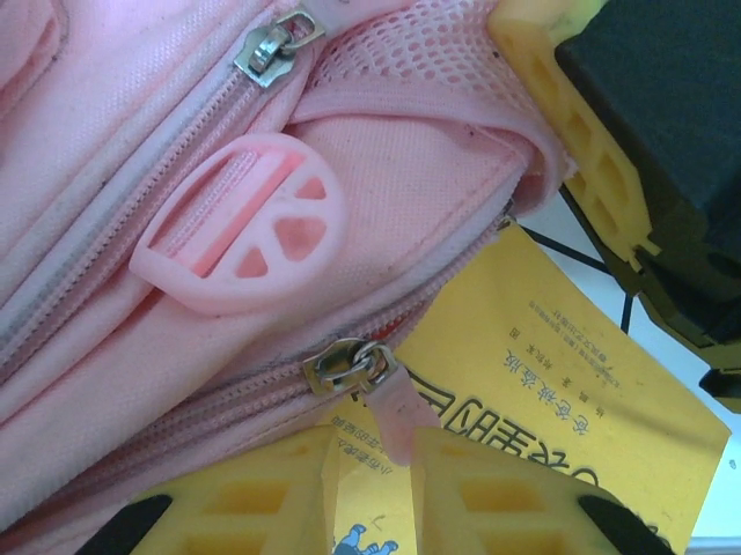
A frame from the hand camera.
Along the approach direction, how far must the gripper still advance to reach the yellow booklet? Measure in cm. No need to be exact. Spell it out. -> Six centimetres
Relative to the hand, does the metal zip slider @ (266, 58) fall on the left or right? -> Left
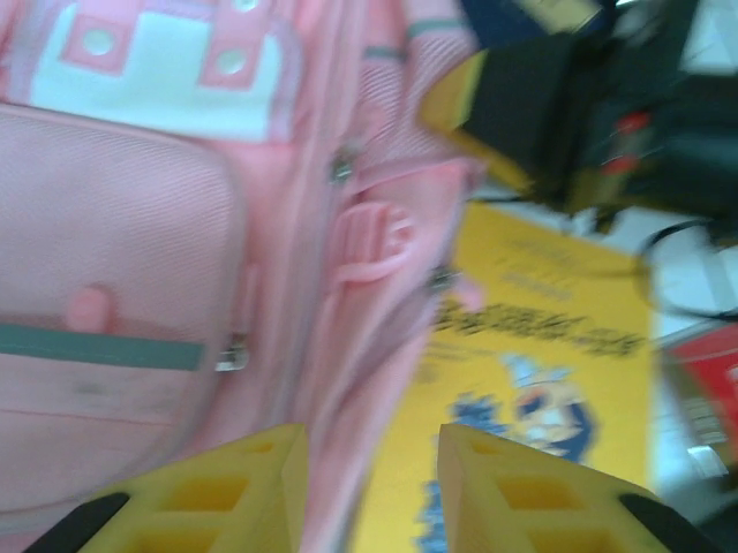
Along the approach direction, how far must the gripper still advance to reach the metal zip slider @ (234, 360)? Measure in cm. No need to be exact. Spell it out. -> Nine centimetres
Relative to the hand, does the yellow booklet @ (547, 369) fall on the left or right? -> Right
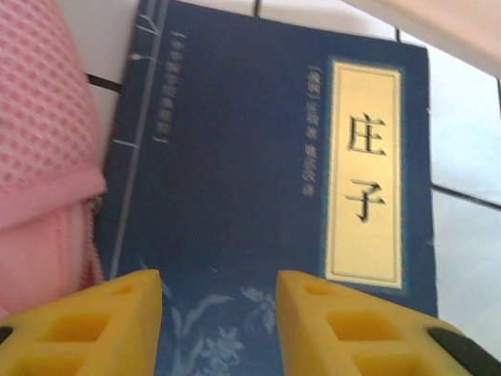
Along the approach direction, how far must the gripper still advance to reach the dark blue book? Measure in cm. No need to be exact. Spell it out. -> Six centimetres
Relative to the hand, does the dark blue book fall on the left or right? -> Right
